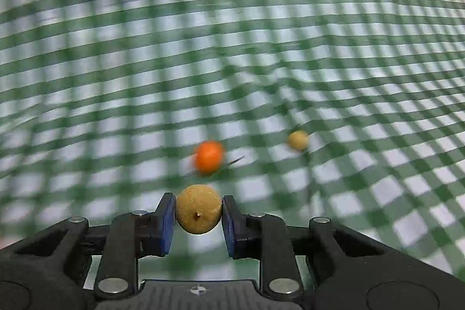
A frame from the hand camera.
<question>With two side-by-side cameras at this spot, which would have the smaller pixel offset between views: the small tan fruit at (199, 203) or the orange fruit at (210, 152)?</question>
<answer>The orange fruit</answer>
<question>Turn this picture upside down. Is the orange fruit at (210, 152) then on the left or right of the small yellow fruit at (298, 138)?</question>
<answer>Right</answer>
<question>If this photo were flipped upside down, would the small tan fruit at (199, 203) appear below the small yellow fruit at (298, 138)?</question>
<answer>No</answer>
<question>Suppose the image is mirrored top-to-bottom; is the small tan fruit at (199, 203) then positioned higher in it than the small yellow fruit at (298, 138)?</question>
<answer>Yes</answer>
